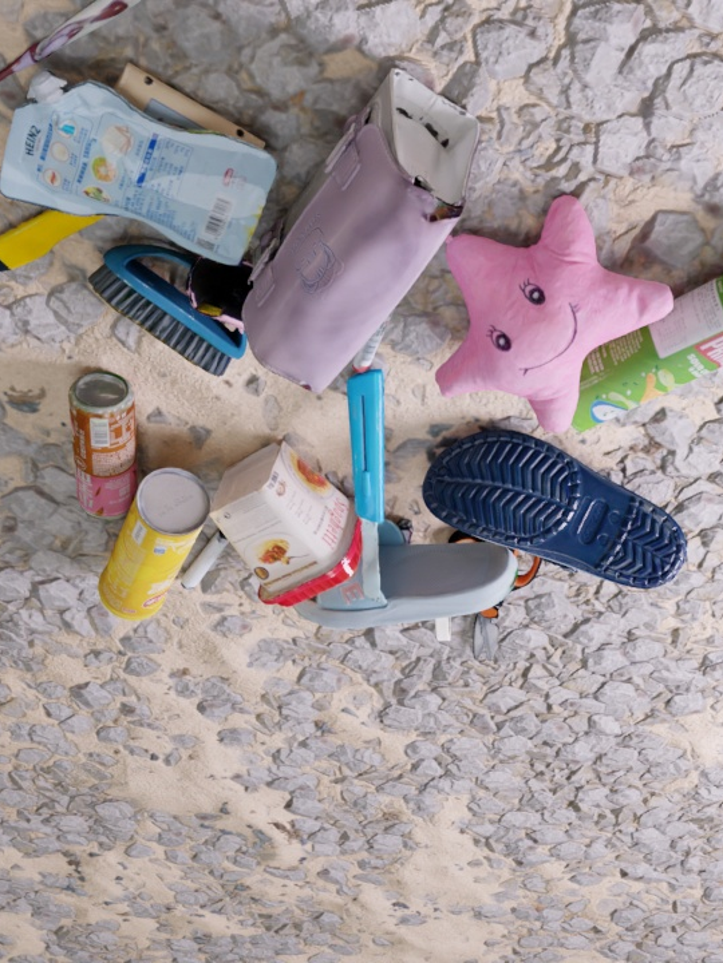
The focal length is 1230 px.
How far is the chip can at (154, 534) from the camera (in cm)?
119.4
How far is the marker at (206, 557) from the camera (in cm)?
127.3
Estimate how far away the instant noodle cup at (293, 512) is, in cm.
117.2
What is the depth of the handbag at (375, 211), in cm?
90.3
